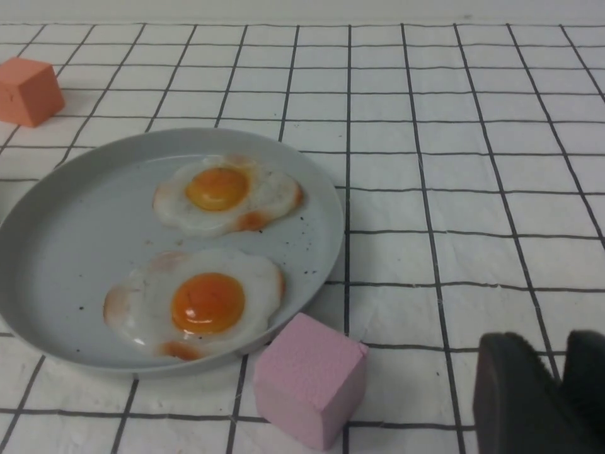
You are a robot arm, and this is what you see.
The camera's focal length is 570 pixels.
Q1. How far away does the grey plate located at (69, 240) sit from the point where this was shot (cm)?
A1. 32.9cm

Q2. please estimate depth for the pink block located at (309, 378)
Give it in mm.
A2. 220mm

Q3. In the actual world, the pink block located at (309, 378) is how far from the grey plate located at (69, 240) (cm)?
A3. 18.1cm

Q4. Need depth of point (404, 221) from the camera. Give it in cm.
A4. 33.3cm

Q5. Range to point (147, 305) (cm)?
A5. 28.4cm

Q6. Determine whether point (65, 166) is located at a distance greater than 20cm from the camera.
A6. yes

